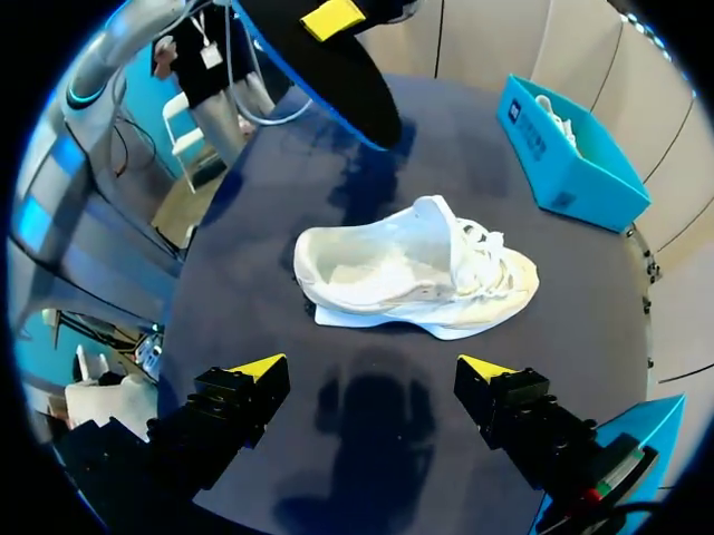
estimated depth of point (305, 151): 0.419 m.
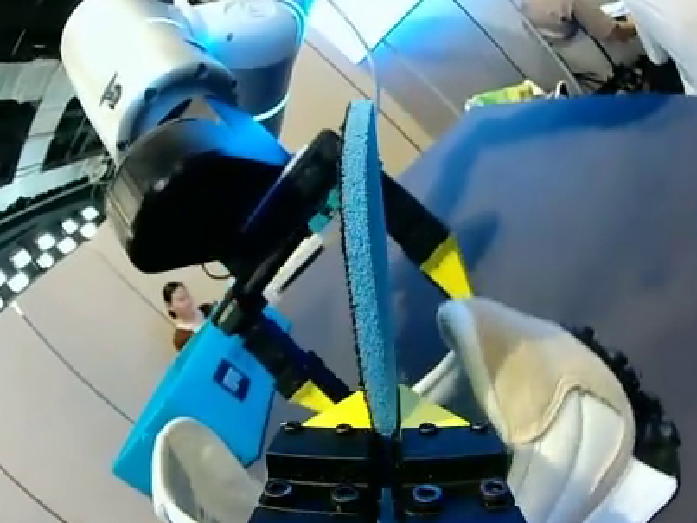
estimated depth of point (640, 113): 0.264 m.
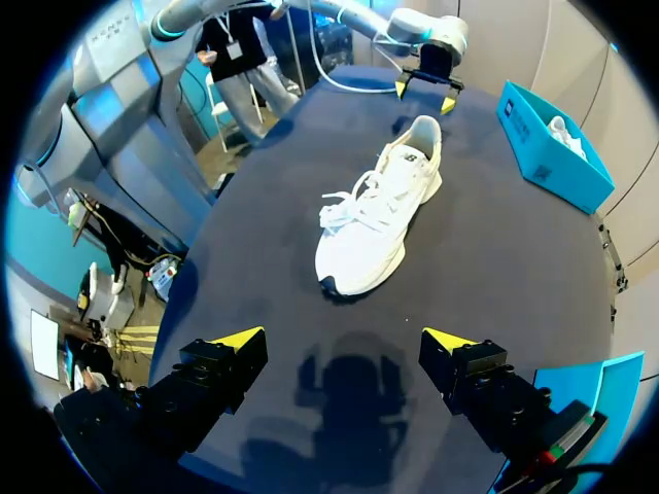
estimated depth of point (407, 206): 0.260 m.
